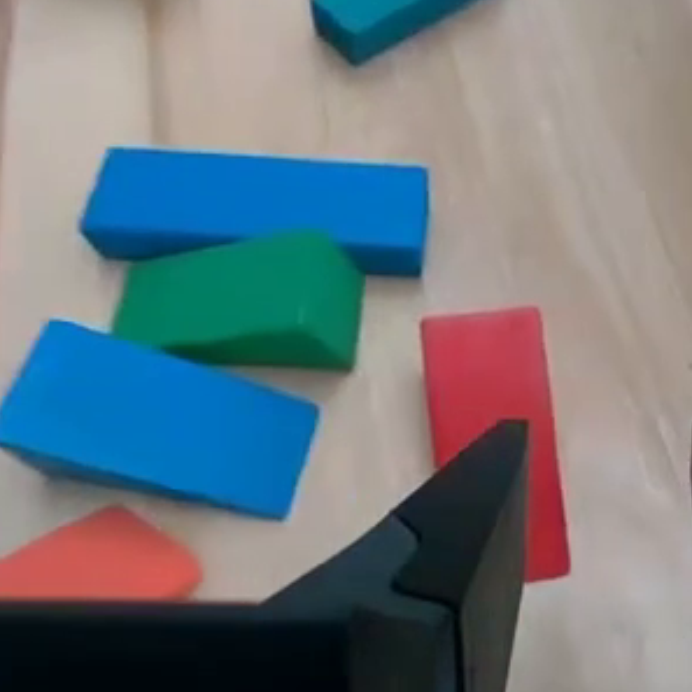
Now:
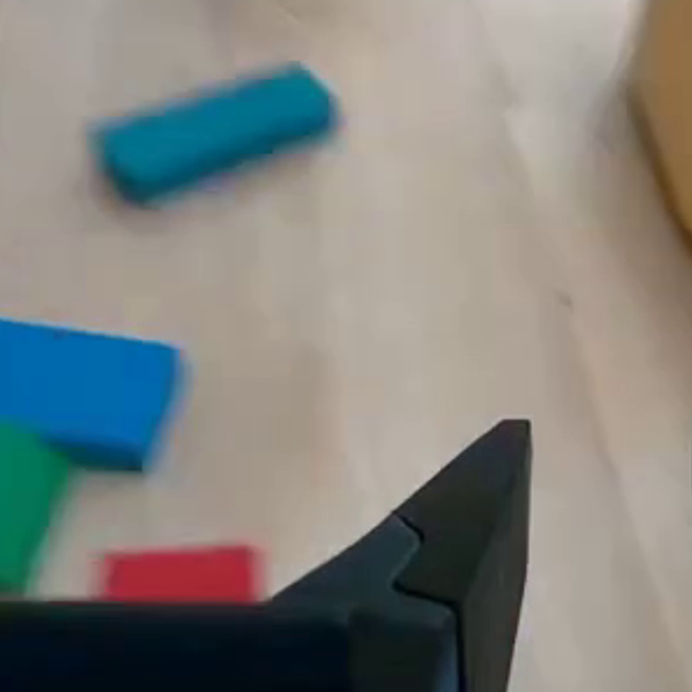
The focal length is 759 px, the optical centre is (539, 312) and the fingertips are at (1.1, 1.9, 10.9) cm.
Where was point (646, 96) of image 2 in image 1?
out of view
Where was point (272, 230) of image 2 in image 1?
[474, 72]
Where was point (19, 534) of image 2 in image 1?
[346, 312]
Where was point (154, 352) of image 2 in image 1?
[409, 174]
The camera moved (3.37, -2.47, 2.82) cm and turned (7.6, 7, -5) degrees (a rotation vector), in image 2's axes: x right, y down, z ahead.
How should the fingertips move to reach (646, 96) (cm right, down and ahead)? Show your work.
Match in image 1: out of view, so can't triangulate
Depth ≈ 29.2 cm
Right of the camera = (x - centre x) · depth / focal length = (646 - 539) · 29.2 / 759 = 4.1 cm
Down from the camera = (y - centre y) · depth / focal length = (96 - 312) · 29.2 / 759 = -8.3 cm
From the fingertips = (right, down, depth) - fingertips = (4.1, -8.3, 29.2) - (1.1, 1.9, 10.9) = (3.0, -10.2, 18.3) cm
Between the fingers? no
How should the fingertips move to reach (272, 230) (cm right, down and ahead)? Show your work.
Match in image 1: (474, 72)
Lens distortion: small
With the camera's turn undone = (474, 72) rotated by (-7.6, -7, 5) degrees = (400, 167)
Disparity in x = 400 - 272 = 128 px
Pixels from centre = 400 - 539 = -139 px
Depth = (focal length · move right - pixels from centre · move ahead) / disparity = (759 · 3.37 - (-139) · 2.82) / 128 = (2557.83 - (-391.98)) / 128 = 2949.81 / 128 = 23.0 cm
Right of the camera = (x - centre x) · depth / focal length = (272 - 539) · 23.0 / 759 = -8.1 cm
Down from the camera = (y - centre y) · depth / focal length = (230 - 312) · 23.0 / 759 = -2.5 cm
From the fingertips = (right, down, depth) - fingertips = (-8.1, -2.5, 23.0) - (1.1, 1.9, 10.9) = (-9.2, -4.4, 12.1) cm
Between the fingers? no
